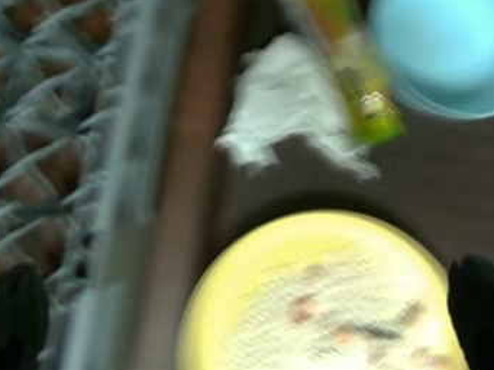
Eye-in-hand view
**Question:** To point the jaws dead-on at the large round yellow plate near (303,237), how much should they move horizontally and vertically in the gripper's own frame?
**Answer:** right: 4.3 cm, down: 14.4 cm

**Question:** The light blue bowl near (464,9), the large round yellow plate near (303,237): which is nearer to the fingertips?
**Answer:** the large round yellow plate

